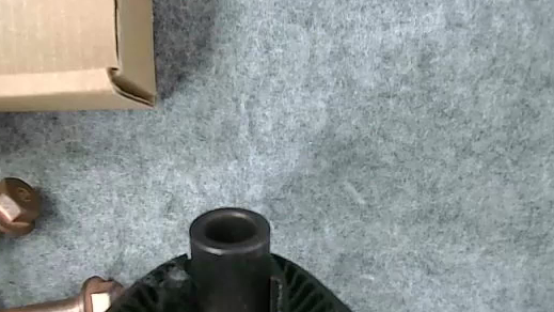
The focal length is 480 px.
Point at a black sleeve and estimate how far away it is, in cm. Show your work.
Pixel: (232, 248)
Edges: (195, 285), (269, 285)
Apparent span = 269 - 195 = 74 px
Real span ~ 1.8 cm
Depth = focal length * real span / apparent span = 480 * 1.8 / 74 = 11.7 cm
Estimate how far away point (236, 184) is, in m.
0.16
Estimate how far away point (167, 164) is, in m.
0.16
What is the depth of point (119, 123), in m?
0.16
